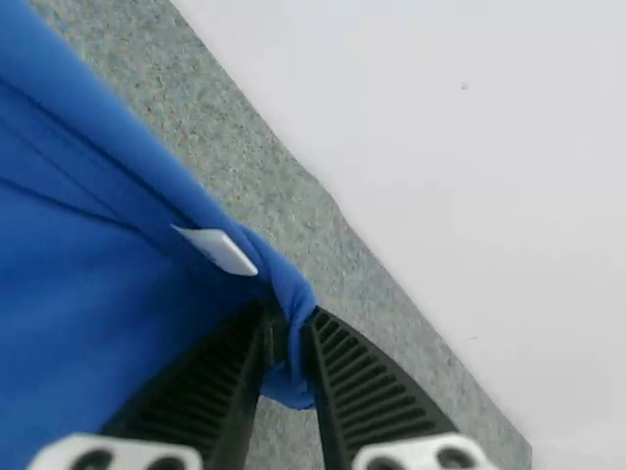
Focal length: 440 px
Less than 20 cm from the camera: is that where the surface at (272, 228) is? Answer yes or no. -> No.
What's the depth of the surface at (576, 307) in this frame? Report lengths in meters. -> 0.349 m.
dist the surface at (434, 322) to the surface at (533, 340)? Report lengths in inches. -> 3.3 in.
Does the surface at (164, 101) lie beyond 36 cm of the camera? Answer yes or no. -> No.
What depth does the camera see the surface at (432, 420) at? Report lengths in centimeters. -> 8.5 cm.
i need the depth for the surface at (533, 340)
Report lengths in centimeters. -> 38.8 cm.
